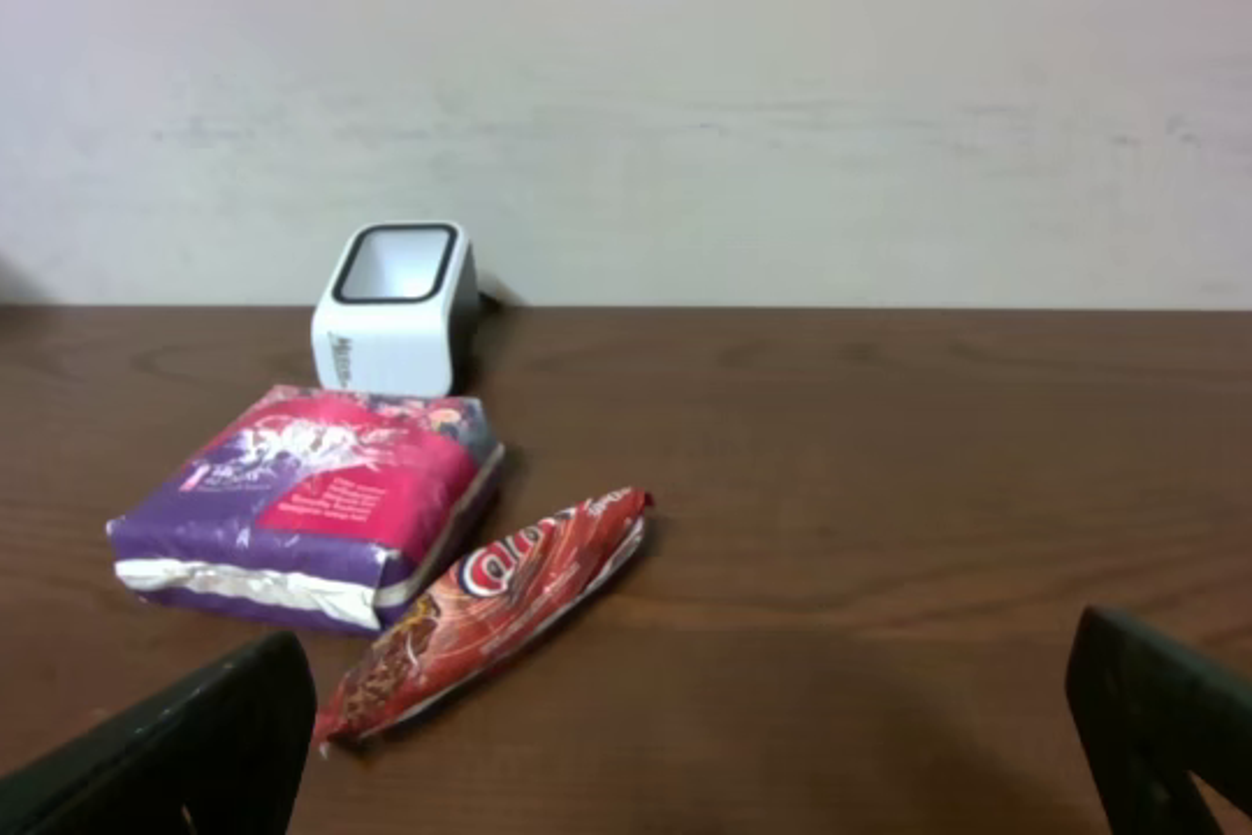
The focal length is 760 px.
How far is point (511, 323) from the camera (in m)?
0.59
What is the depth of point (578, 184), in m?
0.57
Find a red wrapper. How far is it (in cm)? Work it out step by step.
Pixel: (520, 581)
Edge pixels: (448, 570), (504, 655)
Size in pixels = √((504 − 448)² + (655 − 570)²) = 102 px
Actual size ≈ 4.0 cm
Depth = focal length × actual size / size in pixels = 760 × 4.0 / 102 = 29.8 cm
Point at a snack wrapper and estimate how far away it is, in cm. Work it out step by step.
Pixel: (302, 525)
Edge pixels: (149, 496), (470, 520)
Size in pixels = √((470 − 149)² + (520 − 496)²) = 322 px
Actual size ≈ 13.5 cm
Depth = focal length × actual size / size in pixels = 760 × 13.5 / 322 = 31.9 cm
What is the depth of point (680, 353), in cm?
54.1
